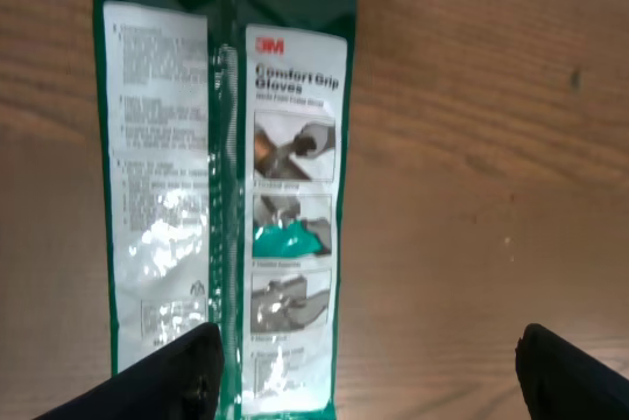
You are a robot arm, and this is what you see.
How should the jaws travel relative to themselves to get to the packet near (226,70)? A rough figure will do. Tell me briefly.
8 cm to the left, 5 cm up and 15 cm forward to reach the packet near (226,70).

